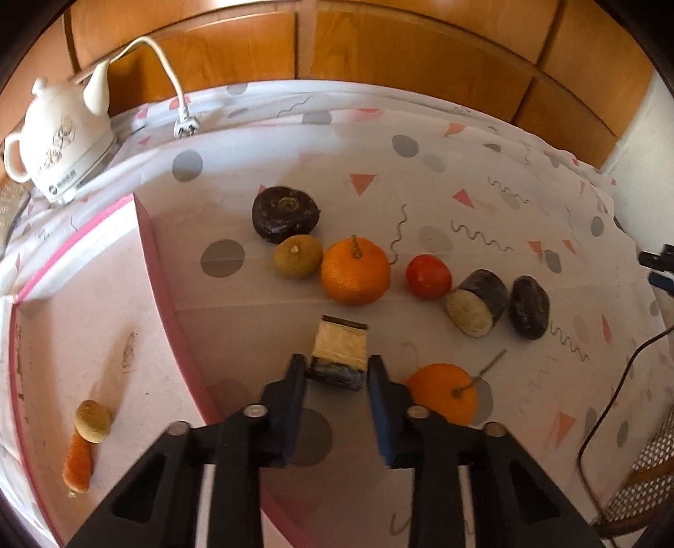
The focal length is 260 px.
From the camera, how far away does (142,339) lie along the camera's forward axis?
0.416ft

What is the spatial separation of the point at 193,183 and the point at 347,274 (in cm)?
16.9

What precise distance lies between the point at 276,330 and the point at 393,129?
0.240 metres

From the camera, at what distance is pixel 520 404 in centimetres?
13.2

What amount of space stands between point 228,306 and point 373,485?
0.428ft

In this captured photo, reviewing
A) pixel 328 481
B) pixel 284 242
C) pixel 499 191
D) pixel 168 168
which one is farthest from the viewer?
pixel 499 191

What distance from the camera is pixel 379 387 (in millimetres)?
93

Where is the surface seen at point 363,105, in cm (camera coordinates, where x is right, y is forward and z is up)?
(3.6, 26.7, 24.2)

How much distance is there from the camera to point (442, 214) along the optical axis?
0.207 metres

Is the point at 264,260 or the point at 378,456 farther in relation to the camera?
the point at 264,260

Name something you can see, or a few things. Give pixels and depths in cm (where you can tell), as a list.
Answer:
- white kettle (63, 141)
- small potato (94, 420)
- dark round vegetable (284, 214): 15.8 cm
- patterned tablecloth (485, 177): 24.7 cm
- yellowish fruit (298, 256): 14.5 cm
- pink-rimmed tray (145, 236)

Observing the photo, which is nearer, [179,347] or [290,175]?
[179,347]

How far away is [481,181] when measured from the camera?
0.243 metres

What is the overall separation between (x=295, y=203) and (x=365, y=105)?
220 mm

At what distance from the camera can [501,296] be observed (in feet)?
0.440

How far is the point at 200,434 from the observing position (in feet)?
0.221

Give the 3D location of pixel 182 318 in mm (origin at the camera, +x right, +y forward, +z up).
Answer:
(-93, 138, -15)

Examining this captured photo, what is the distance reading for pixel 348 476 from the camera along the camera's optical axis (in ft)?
0.356
